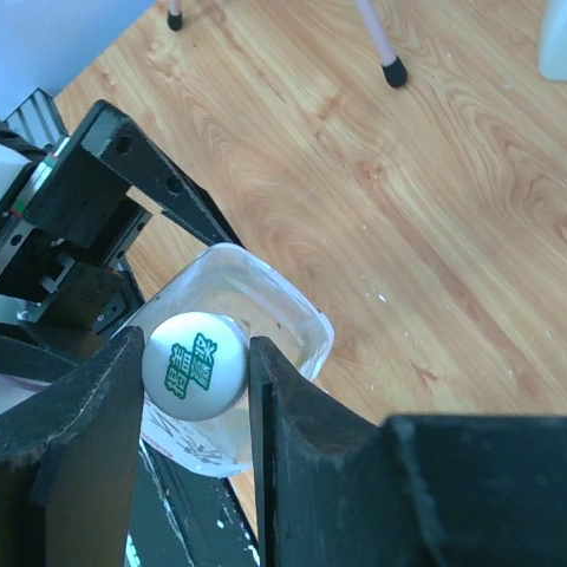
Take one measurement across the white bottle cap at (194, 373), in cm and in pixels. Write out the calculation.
Actual size ≈ 2.8 cm
Edges: (194, 312), (194, 421)
Size in pixels = 421 − 312 = 109 px
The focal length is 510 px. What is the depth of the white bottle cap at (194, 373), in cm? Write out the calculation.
Depth = focal length × actual size ÷ size in pixels = 510 × 2.8 ÷ 109 = 13.1 cm
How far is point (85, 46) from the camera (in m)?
0.728
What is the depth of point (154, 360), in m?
0.134
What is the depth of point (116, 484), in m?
0.105
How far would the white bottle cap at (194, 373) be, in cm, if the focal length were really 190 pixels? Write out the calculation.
Depth = focal length × actual size ÷ size in pixels = 190 × 2.8 ÷ 109 = 4.9 cm
